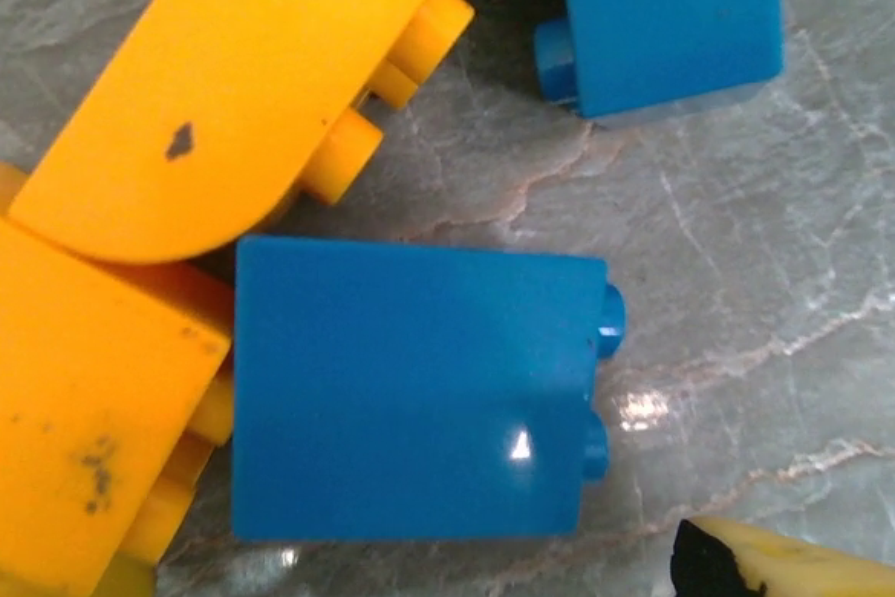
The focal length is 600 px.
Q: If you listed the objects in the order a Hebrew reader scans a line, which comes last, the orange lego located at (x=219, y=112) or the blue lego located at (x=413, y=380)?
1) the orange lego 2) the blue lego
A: 1)
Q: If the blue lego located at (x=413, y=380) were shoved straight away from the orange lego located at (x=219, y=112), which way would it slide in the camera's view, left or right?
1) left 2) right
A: 2)
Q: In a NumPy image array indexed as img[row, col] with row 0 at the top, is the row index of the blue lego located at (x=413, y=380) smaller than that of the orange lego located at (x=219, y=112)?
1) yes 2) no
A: 2)
